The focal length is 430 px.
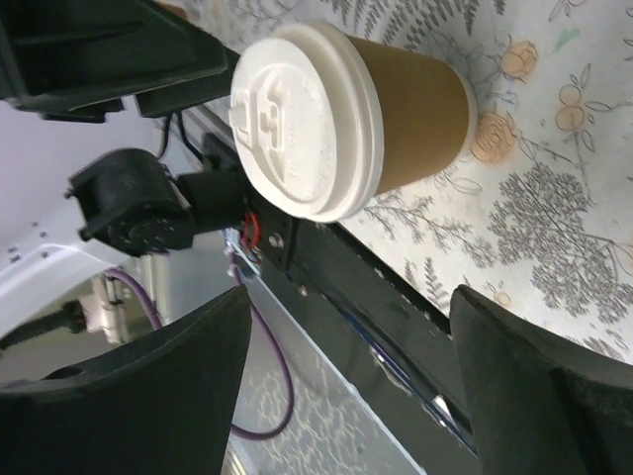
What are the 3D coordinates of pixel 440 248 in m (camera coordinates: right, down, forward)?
(0.079, 0.007, 0.266)

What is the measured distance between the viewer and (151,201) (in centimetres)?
37.1

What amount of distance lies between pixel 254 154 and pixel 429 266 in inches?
5.33

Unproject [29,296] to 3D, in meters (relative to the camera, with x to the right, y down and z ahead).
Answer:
(-0.249, 0.051, 0.391)

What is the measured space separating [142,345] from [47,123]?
63.3 cm

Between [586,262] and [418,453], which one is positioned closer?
[586,262]

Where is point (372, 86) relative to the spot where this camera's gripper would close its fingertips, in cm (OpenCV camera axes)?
(1.0, -7.8, 1.6)

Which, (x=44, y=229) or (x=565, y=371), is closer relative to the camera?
(x=565, y=371)

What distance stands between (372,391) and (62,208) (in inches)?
12.02

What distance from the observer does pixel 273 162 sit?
211 mm

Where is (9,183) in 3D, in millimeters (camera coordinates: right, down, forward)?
(-421, -74, 622)

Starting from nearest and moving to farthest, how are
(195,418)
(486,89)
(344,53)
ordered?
(195,418), (344,53), (486,89)

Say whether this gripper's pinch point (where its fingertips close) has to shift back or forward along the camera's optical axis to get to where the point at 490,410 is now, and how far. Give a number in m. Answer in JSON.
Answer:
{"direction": "back", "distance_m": 0.044}

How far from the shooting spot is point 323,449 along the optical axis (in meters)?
0.444

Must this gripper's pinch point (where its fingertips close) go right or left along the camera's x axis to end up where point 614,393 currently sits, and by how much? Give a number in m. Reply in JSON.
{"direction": "right", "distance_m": 0.029}

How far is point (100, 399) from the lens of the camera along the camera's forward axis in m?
0.065

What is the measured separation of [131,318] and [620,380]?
142.9 cm

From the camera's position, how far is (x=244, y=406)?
0.614m

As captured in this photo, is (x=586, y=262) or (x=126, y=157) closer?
(x=586, y=262)

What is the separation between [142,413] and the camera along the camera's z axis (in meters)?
0.077

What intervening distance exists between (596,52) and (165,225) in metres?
0.336

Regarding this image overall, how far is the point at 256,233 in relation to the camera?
45.2 cm

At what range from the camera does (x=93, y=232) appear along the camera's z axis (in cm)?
36.3

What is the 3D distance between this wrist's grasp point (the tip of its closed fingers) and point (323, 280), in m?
0.231

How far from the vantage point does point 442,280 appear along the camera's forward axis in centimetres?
26.9

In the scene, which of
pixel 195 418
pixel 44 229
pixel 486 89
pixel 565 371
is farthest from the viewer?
pixel 44 229
